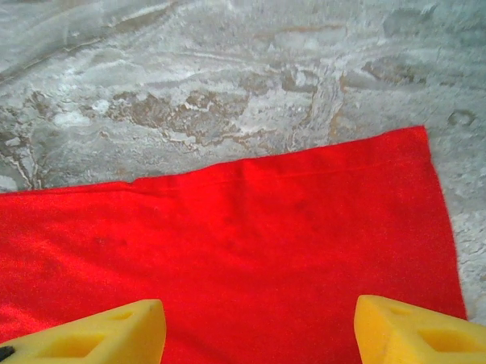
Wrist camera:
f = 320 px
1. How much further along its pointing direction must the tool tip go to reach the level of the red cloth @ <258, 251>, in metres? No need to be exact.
0.09 metres
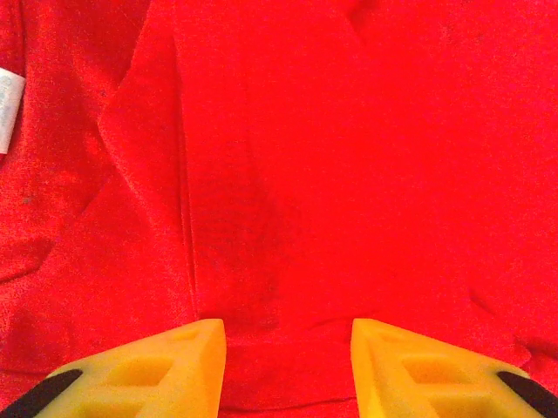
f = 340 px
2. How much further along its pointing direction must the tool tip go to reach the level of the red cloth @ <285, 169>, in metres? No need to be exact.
0.04 metres
